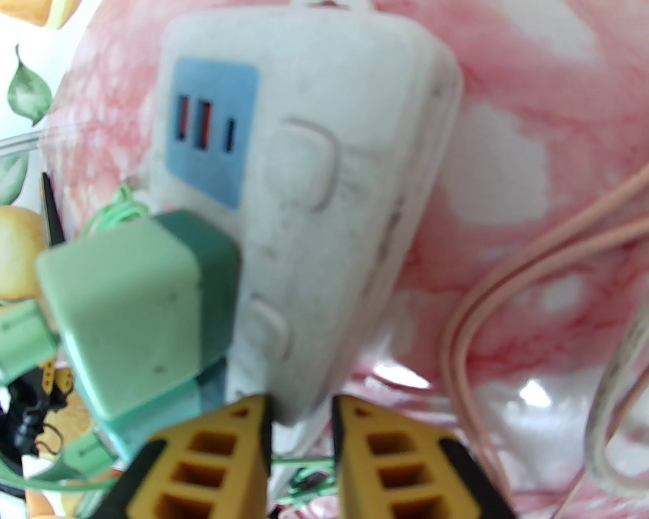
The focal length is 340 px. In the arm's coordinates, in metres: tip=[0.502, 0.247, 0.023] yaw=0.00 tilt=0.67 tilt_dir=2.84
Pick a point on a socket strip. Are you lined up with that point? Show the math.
Socket strip: pixel (324, 203)
Where the gripper would land, going straight down: (311, 414)
Error right in the image ≈ 0.009 m
Error up in the image ≈ 0.062 m
Image right, in the arm's axes = (cos(yaw), sin(yaw)) = (cos(0.00), sin(0.00)) = (1.000, 0.000)
Image up, in the arm's axes = (-sin(yaw), cos(yaw)) = (0.000, 1.000)
Move = error right × image right + error up × image up = 0.009 × (1.000, 0.000) + 0.062 × (0.000, 1.000) = (0.009, 0.062) m
Goal = tip + move = (0.502, 0.247) + (0.009, 0.062) = (0.511, 0.309) m
Distance to move = √(0.009² + 0.062²) = 0.063 m
Lined up (within 0.02 m)? 0.063 ≥ 0.02, so no
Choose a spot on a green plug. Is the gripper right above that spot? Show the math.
Green plug: pixel (136, 325)
Where the gripper would land, going straight down: (311, 414)
Error right in the image ≈ -0.019 m
Error up in the image ≈ 0.039 m
Image right, in the arm's axes = (cos(yaw), sin(yaw)) = (cos(0.00), sin(0.00)) = (1.000, 0.000)
Image up, in the arm's axes = (-sin(yaw), cos(yaw)) = (0.000, 1.000)
Move = error right × image right + error up × image up = -0.019 × (1.000, 0.000) + 0.039 × (0.000, 1.000) = (-0.019, 0.039) m
Goal = tip + move = (0.502, 0.247) + (-0.019, 0.039) = (0.483, 0.286) m
Distance to move = √((-0.019)² + 0.039²) = 0.043 m
Lined up (within 0.02 m)? 0.043 ≥ 0.02, so no
